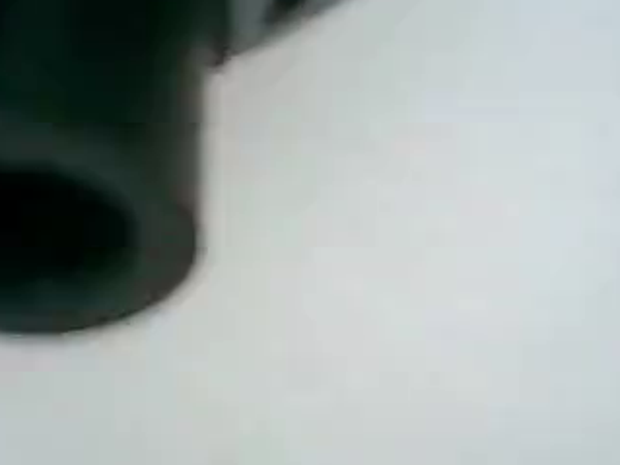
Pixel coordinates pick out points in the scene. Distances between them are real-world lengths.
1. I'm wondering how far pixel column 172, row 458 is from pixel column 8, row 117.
It's about 176 millimetres.
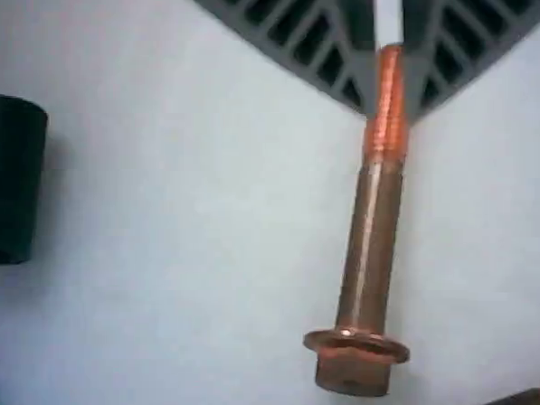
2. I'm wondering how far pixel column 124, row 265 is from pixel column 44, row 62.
It's about 102 millimetres.
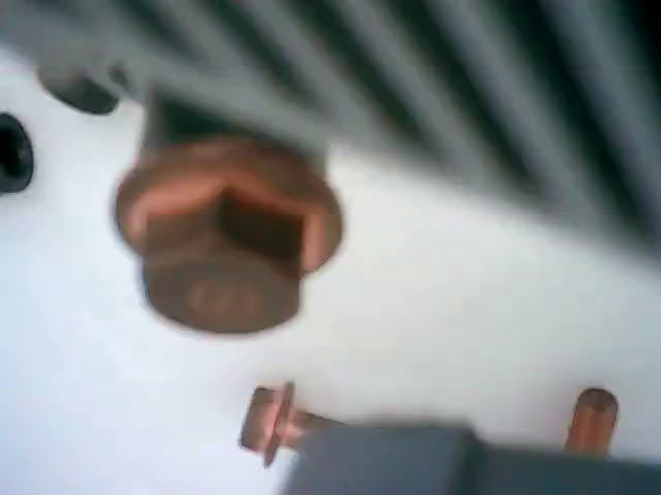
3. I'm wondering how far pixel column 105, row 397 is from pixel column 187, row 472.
It's about 46 millimetres.
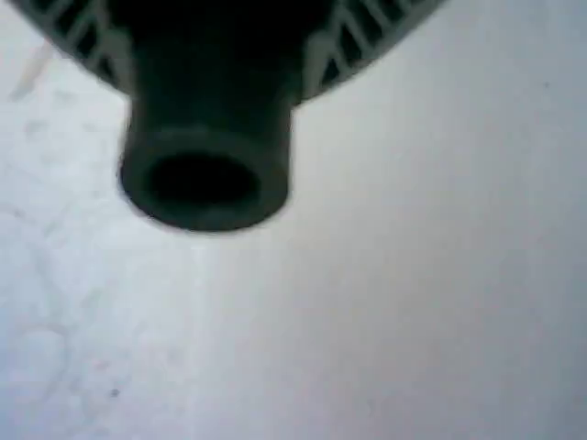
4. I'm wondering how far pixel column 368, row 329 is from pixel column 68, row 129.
It's about 218 millimetres.
